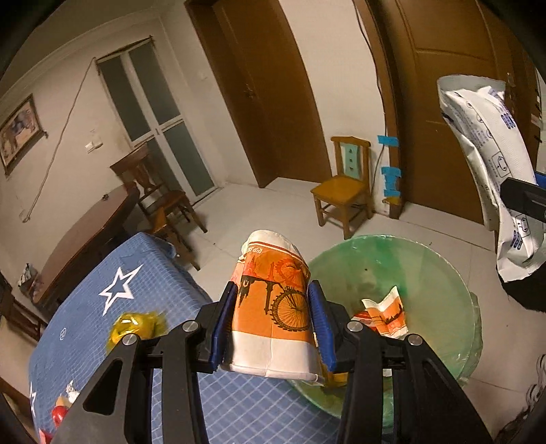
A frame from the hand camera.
**Question:** From where the camera is, is the yellow wrapper located at [137, 326] the more distant one compared to the spot at [209, 138]? Yes or no?
**Answer:** No.

**Question:** From where the camera is, is the green bin located at [440, 273] the more distant one compared to the orange paper cup located at [273, 307]? Yes or no?
**Answer:** Yes.

**Question:** From where the camera is, is the blue-covered worktop located at [147, 273] the more distant one compared to the spot at [190, 235]? Yes or no?
**Answer:** No.

**Question:** From where the camera is, is the spot at [259, 88] the more distant one compared to the spot at [277, 61]? Yes or no?
**Answer:** Yes.

**Question:** From where the camera is, is the spot at [199, 66] the more distant one compared to the spot at [274, 58]? Yes or no?
**Answer:** Yes.

